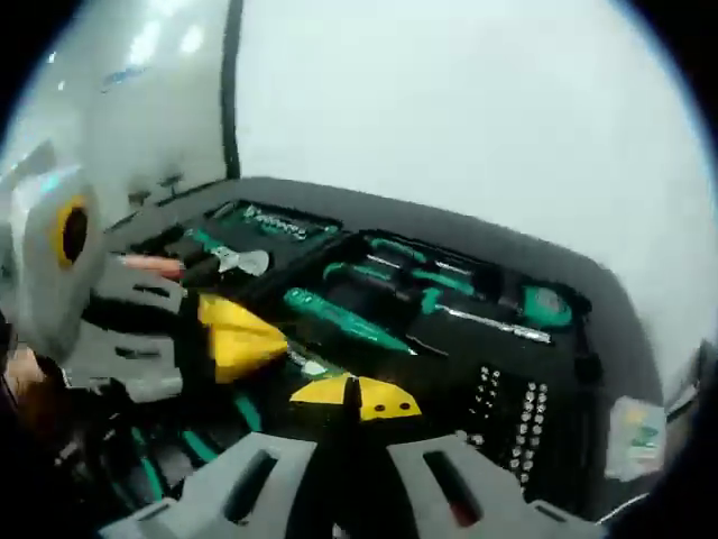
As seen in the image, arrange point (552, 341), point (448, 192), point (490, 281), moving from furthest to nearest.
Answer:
point (448, 192), point (490, 281), point (552, 341)

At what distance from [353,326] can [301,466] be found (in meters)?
0.117

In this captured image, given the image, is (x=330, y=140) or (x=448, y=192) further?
(x=330, y=140)

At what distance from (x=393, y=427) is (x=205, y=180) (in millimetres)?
1036

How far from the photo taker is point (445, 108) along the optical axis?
0.372m

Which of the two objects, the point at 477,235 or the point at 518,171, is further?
the point at 518,171

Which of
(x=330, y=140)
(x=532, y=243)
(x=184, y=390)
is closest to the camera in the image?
(x=184, y=390)

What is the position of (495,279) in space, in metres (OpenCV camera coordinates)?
(0.136, 0.010, 0.205)

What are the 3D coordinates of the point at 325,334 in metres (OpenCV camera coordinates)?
(-0.021, 0.044, 0.154)

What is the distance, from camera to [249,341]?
0.372 feet

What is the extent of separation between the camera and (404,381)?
123 mm

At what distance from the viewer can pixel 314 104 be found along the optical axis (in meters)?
0.528

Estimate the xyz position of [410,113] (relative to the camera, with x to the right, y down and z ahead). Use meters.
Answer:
(0.113, -0.330, 0.419)

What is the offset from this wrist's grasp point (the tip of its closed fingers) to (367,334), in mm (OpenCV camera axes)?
(-4, -12, 26)

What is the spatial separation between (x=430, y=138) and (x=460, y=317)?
411 mm

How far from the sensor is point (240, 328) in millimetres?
116

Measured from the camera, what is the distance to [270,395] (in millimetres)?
113

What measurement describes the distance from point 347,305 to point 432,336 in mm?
66

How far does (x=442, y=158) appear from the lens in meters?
0.433

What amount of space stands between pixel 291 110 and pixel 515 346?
0.754 m

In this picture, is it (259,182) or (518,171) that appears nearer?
(518,171)

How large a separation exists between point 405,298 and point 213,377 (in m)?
0.145

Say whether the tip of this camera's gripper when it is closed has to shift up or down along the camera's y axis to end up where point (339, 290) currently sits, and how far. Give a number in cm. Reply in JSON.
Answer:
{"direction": "up", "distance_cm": 3.8}

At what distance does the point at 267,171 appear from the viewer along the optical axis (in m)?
0.752

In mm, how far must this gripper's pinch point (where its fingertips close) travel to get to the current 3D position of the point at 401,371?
15

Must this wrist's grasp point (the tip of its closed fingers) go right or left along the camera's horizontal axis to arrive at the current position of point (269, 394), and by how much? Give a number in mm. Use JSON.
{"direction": "left", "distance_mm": 60}

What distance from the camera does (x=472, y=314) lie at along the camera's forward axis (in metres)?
0.165
